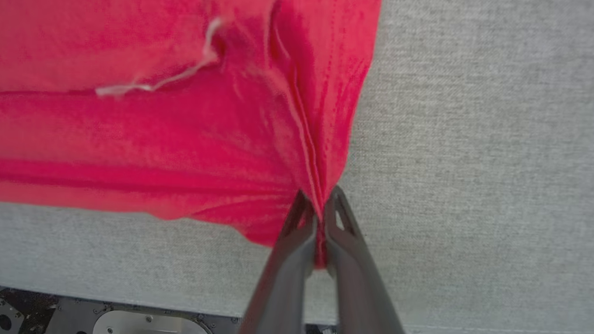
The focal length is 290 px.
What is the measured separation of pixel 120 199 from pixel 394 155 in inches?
4.69

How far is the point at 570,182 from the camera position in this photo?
10.9 cm

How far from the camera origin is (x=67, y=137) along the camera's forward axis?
124 mm

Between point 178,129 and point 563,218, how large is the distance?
16.6cm

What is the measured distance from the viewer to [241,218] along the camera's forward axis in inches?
4.93

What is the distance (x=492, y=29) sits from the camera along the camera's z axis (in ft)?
0.33

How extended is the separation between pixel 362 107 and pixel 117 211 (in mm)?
117

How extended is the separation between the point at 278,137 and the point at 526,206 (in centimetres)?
10.7

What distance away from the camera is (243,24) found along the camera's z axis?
0.337ft

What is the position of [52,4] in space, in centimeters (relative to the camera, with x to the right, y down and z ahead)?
(-10.0, -6.6, 11.4)

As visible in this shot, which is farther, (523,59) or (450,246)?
(450,246)

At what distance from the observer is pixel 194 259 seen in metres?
0.14

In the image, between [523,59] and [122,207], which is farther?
[122,207]

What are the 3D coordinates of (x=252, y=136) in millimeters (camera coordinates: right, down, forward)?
(-18, -12, 116)

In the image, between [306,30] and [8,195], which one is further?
[8,195]

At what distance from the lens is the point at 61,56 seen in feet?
0.39

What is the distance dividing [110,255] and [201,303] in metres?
0.05

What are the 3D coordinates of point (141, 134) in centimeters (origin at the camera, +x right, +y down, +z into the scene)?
(-6.5, -1.3, 12.1)

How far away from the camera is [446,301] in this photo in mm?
131

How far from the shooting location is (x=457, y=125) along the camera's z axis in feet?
0.36

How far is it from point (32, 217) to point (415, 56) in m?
0.20
